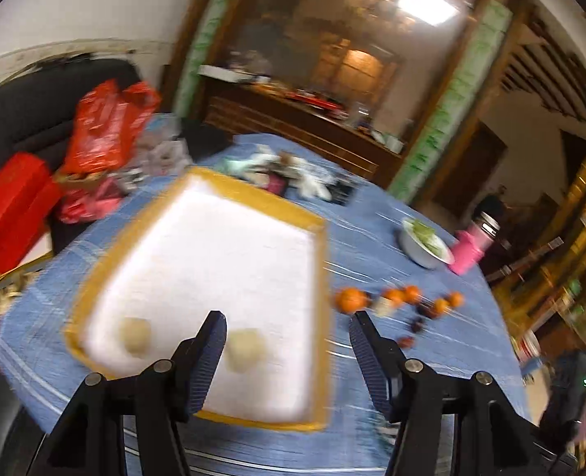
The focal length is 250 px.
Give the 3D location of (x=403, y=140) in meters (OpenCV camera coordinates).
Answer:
(0.609, -0.542, 1.235)

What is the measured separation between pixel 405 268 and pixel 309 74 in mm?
1267

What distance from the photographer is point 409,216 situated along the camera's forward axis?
0.736 metres

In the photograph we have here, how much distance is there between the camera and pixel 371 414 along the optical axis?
21.3 centimetres

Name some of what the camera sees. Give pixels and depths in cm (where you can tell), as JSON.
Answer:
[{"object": "pink bottle", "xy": [475, 244], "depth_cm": 53.9}, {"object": "red box", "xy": [5, 215]}]

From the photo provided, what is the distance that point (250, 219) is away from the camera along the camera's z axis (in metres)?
0.393

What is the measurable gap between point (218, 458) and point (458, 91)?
1.714 m

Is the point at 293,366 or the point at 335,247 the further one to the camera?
the point at 335,247

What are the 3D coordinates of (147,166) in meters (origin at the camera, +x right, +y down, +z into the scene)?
(-0.499, -0.254, 0.744)

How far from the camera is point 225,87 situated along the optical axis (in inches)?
45.91

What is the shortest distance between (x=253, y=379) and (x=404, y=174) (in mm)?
1505

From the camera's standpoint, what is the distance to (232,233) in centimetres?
35.1

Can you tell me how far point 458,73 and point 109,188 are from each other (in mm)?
1752

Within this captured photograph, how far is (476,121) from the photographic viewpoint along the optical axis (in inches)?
40.33

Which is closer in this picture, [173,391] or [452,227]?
[173,391]

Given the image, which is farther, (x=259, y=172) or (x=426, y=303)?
(x=259, y=172)

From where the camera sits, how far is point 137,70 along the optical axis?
0.906m

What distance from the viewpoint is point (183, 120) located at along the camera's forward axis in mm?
1142
